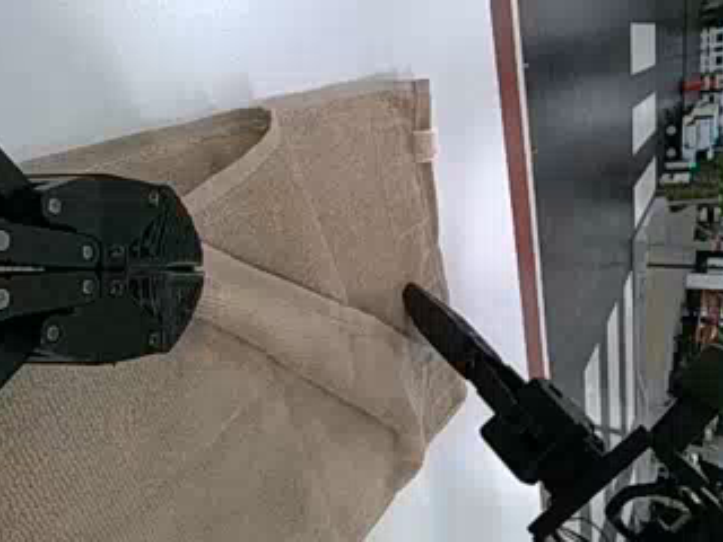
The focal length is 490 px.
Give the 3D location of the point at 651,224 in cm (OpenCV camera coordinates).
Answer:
(401.9, -64.4, 668.9)

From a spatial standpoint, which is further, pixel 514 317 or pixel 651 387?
pixel 651 387

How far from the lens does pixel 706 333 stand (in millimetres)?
10220

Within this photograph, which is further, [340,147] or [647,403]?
[647,403]

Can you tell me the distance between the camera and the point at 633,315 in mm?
6083

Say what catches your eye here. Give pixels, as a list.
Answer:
- towel [340, 204]

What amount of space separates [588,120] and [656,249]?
357.1 cm

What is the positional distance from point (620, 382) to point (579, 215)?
8.776 ft

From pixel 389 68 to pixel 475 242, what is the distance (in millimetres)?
224

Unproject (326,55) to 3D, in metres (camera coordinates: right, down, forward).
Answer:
(-0.025, -0.157, 0.353)

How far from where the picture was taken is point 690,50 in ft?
32.66

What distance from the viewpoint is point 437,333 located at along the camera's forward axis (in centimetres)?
43.7

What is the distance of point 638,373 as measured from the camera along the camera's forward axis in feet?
21.20

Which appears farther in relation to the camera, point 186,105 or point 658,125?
point 658,125

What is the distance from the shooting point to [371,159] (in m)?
0.39

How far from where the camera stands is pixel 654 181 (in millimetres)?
7221

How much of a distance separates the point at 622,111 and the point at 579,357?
2.78 m

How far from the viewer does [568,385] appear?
12.913ft
